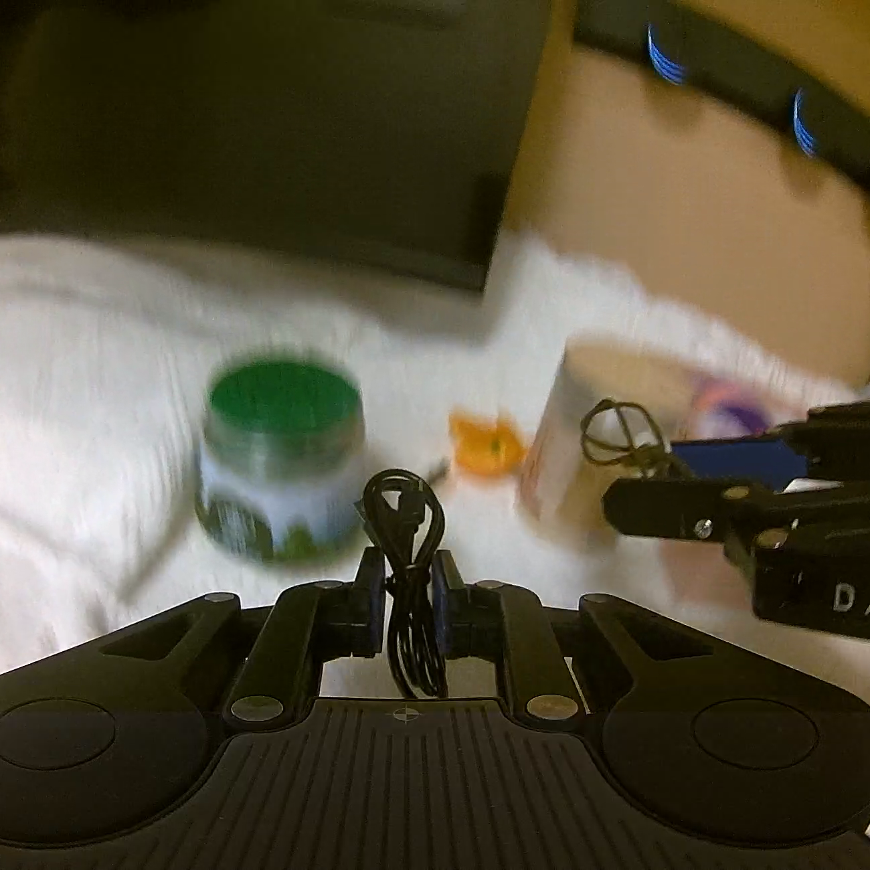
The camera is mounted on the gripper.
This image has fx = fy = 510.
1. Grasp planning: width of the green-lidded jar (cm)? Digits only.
7.7
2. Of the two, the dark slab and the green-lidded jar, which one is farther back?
dark slab
